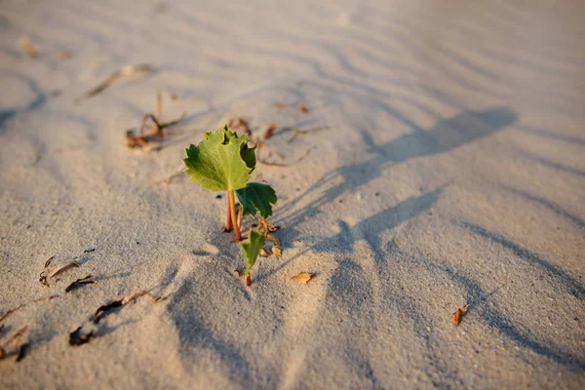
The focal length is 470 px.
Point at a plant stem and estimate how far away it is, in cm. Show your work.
Position in the image: (233, 214)
Opposite edges: (230, 189), (239, 241)
Size in the image = √((239 − 230)² + (241 − 189)²) = 53 px
Real size ≈ 3.3 cm
Distance = focal length × real size / size in the image = 470 × 3.3 / 53 = 29.3 cm
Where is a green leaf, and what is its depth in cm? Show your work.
Position in the image: (219, 161)
Opposite edges: (183, 171), (254, 156)
Size in the image = √((254 − 183)² + (171 − 156)²) = 73 px
Real size ≈ 4.4 cm
Distance = focal length × real size / size in the image = 470 × 4.4 / 73 = 28.3 cm
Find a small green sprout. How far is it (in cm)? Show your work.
Position in the image: (232, 178)
Opposite edges: (209, 132), (250, 282)
Size in the image = √((250 − 209)² + (282 − 132)²) = 156 px
Real size ≈ 9.3 cm
Distance = focal length × real size / size in the image = 470 × 9.3 / 156 = 28.0 cm
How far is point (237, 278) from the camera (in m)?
0.297
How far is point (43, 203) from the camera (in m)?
0.354
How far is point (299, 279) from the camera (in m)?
0.298
